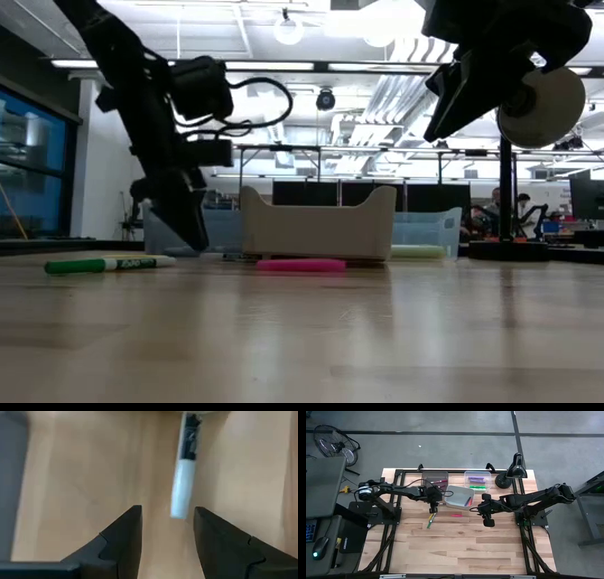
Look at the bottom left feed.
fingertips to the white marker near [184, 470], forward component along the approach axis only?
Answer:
0.02 meters
